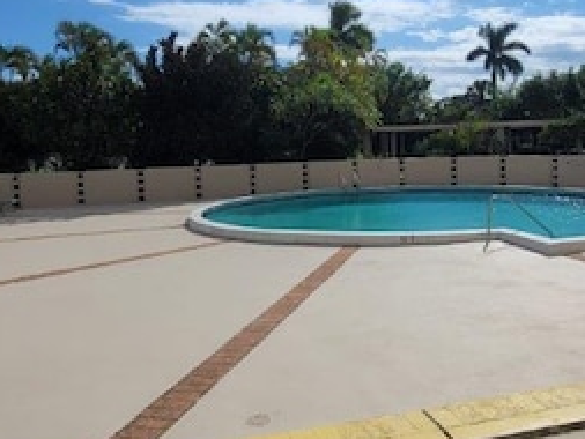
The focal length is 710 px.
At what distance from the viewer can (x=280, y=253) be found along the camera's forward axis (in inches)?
409

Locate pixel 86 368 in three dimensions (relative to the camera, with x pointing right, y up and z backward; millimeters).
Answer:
(-1530, -1107, -5470)

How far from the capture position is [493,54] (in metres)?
46.6

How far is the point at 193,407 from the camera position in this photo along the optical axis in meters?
4.62

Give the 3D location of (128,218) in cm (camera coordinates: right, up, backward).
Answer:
(-356, 5, -1573)

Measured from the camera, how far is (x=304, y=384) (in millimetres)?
4906

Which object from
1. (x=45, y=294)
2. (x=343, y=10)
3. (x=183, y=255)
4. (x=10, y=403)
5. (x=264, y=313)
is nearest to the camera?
(x=10, y=403)

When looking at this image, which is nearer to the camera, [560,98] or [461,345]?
[461,345]

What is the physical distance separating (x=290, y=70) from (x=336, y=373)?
22972 mm

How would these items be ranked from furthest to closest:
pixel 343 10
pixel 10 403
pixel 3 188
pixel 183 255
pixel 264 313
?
pixel 343 10 → pixel 3 188 → pixel 183 255 → pixel 264 313 → pixel 10 403

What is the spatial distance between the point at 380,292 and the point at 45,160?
18.1 meters

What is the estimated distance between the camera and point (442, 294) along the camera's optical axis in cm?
733

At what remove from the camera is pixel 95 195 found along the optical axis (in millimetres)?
19473

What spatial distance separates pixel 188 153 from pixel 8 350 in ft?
55.7

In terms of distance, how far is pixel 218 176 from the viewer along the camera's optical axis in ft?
66.5

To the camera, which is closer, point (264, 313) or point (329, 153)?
point (264, 313)

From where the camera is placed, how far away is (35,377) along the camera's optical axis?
17.4 ft

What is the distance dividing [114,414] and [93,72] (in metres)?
18.6

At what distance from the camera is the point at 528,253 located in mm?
9497

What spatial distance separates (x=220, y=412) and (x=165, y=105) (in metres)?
19.0

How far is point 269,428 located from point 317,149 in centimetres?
1974

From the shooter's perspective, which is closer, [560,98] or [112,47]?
[112,47]

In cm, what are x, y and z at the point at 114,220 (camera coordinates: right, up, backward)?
(-376, 0, -1534)
